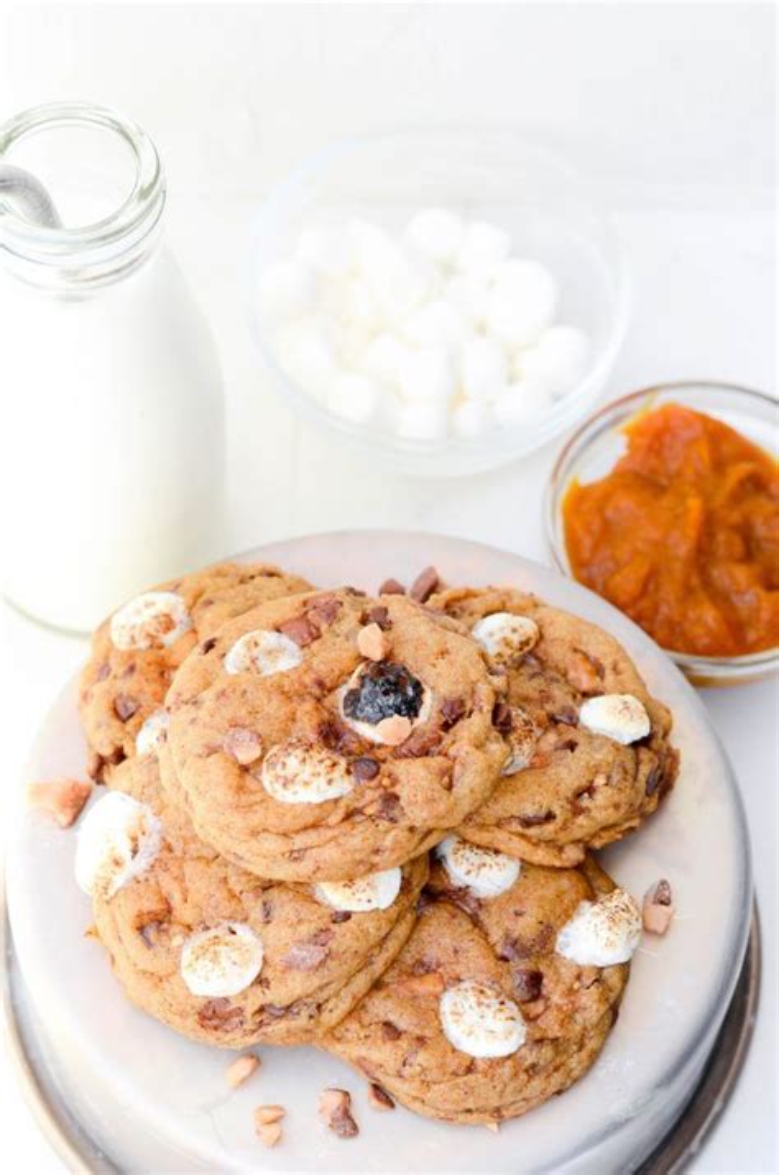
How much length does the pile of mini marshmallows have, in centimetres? Looks like 9.6 centimeters.
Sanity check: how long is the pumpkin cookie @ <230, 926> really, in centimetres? I'd say 6.9 centimeters.
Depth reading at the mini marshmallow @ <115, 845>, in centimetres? About 53.5 centimeters.
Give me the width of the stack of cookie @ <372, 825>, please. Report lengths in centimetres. Approximately 13.2 centimeters.
